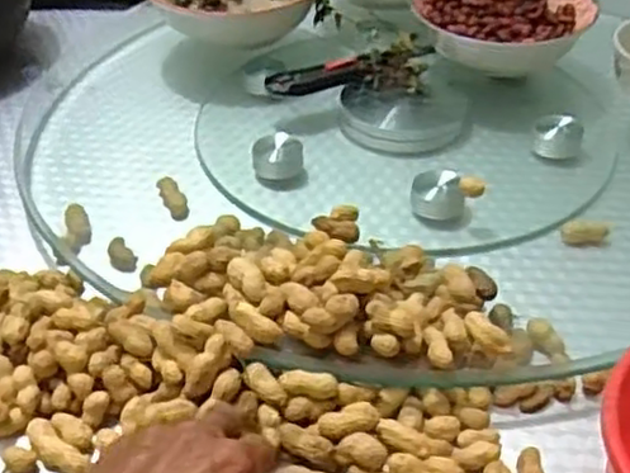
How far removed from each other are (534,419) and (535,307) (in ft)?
0.32

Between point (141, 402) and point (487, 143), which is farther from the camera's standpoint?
point (487, 143)

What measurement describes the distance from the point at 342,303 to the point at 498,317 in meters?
0.13

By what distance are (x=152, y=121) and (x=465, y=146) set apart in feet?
0.96

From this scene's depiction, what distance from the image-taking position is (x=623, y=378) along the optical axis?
42.7 centimetres

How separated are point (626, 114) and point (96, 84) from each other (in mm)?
516

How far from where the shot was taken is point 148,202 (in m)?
0.69

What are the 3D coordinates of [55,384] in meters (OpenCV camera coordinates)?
(-0.160, 0.092, 0.515)

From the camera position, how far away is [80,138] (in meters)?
0.77

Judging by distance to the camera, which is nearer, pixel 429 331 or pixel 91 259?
pixel 429 331

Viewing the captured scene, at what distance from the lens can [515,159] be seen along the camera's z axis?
739mm

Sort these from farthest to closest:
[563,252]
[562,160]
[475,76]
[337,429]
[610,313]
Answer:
1. [475,76]
2. [562,160]
3. [563,252]
4. [610,313]
5. [337,429]

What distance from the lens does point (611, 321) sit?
22.01 inches

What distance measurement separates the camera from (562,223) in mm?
652

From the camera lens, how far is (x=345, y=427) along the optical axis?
0.48m

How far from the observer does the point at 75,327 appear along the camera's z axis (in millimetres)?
548

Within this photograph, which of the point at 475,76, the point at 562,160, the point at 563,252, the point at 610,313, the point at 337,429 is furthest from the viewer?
the point at 475,76

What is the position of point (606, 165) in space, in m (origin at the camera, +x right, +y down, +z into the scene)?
(0.252, -0.061, 0.730)

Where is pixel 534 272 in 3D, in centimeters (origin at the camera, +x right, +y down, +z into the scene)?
(16.3, 2.7, 62.5)

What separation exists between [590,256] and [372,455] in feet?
0.85

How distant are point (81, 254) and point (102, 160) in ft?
0.43

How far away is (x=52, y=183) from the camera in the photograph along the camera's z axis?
706 mm

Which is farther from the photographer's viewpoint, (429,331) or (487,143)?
(487,143)
